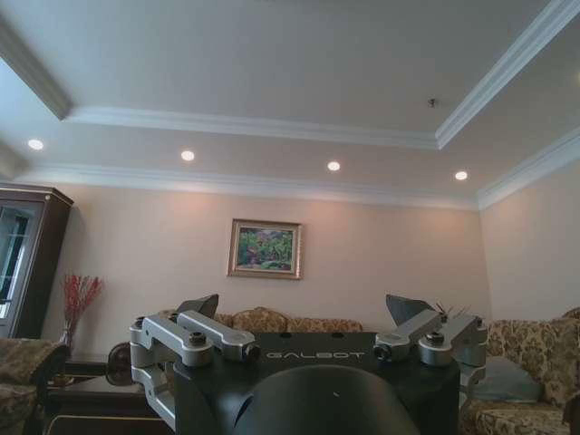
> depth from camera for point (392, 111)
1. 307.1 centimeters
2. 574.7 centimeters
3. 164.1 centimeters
1
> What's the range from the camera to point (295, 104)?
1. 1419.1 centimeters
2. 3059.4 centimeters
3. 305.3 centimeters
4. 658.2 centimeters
3
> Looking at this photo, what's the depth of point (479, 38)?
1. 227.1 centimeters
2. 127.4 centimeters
1
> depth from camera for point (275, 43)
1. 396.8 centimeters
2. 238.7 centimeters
2
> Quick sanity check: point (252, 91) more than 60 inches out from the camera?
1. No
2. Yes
2
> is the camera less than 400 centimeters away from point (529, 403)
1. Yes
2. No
1
